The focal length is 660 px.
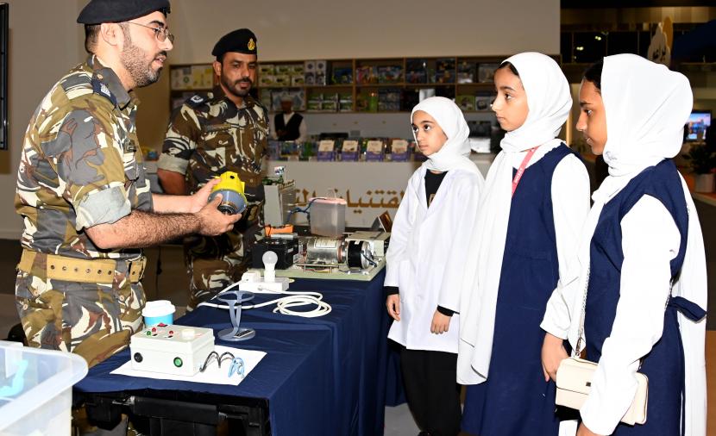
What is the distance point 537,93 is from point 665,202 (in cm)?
73

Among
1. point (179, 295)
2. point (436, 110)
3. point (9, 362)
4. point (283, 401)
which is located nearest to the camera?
point (9, 362)

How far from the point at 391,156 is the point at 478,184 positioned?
3732 millimetres

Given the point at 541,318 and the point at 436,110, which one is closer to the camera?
the point at 541,318

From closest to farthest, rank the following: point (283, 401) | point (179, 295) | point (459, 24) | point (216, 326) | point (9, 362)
point (9, 362) → point (283, 401) → point (216, 326) → point (179, 295) → point (459, 24)

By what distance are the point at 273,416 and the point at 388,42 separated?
8016mm

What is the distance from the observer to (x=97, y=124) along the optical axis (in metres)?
1.71

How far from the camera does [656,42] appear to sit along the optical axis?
985cm

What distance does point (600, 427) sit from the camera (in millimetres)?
1417

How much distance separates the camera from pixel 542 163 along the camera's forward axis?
2.05m

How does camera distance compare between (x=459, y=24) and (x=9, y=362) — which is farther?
(x=459, y=24)

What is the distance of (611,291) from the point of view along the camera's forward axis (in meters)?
1.54

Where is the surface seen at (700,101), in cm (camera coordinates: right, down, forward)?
(835, -285, 1614)

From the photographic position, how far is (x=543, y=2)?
850 centimetres

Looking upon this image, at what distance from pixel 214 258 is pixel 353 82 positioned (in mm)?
6191

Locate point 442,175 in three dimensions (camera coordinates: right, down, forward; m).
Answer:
(0.34, -0.17, 2.62)

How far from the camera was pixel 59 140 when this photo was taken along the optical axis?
5.54 ft

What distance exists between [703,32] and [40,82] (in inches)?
345

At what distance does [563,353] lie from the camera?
1.82 m

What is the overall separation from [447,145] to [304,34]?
23.0ft

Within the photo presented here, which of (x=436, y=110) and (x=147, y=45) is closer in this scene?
(x=147, y=45)

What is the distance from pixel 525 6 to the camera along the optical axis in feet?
28.0

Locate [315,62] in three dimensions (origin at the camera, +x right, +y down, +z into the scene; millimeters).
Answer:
(-585, -2133, 9055)
